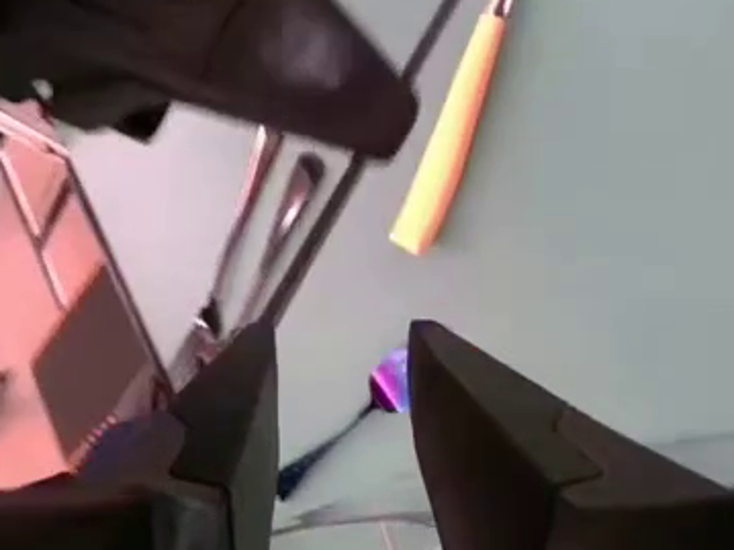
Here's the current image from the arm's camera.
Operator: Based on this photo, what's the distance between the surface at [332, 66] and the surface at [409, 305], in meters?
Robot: 0.240
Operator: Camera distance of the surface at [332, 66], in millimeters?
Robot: 102
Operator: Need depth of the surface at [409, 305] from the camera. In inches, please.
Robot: 13.2
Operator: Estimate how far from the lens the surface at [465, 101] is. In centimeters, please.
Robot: 28.7
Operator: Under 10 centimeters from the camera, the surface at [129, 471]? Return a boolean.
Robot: true
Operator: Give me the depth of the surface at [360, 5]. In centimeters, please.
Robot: 32.5
